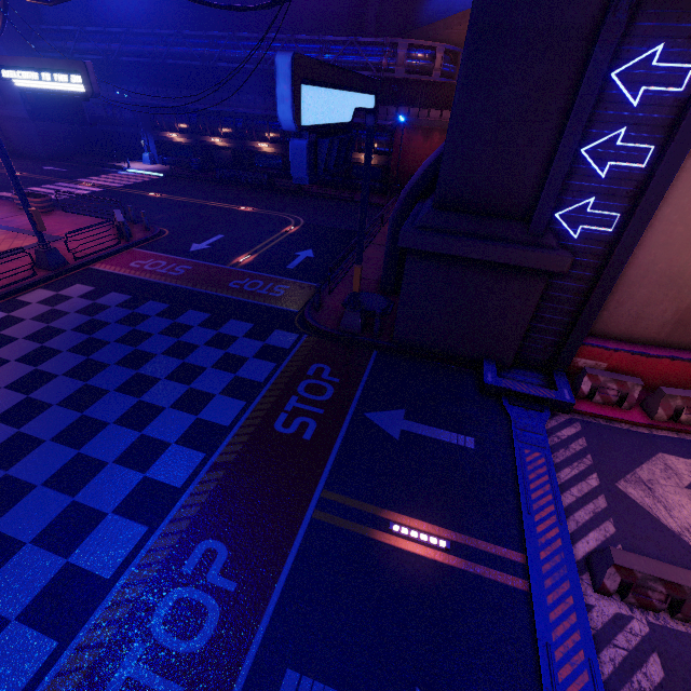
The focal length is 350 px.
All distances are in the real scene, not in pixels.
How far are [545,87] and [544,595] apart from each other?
33.8 feet

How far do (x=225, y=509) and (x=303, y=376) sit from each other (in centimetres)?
443

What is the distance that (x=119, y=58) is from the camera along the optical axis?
30984 mm

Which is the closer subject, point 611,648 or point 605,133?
point 611,648

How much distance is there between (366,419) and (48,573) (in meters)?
6.90

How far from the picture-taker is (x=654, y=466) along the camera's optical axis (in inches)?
340

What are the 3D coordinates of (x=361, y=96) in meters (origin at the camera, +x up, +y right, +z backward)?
(5.44, 0.34, -7.55)

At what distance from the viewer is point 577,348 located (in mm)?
10359

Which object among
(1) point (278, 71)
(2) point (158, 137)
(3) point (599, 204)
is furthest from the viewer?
(2) point (158, 137)

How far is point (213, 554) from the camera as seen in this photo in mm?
6379

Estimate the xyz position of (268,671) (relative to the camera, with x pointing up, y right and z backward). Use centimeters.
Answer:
(-484, -115, -513)

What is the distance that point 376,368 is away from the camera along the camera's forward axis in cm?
1114

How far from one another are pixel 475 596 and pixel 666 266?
976 cm

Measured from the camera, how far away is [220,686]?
196 inches

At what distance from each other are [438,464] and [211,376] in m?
6.87

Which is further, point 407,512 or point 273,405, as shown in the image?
point 273,405

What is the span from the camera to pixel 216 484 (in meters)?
7.52

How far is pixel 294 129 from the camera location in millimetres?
5016

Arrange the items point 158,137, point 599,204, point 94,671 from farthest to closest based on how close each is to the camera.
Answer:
point 158,137 → point 599,204 → point 94,671

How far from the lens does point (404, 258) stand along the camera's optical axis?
47.2ft

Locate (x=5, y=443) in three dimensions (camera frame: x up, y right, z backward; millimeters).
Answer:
(-2269, -7886, -8023)

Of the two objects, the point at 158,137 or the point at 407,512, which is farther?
the point at 158,137

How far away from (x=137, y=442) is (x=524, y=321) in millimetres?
10881
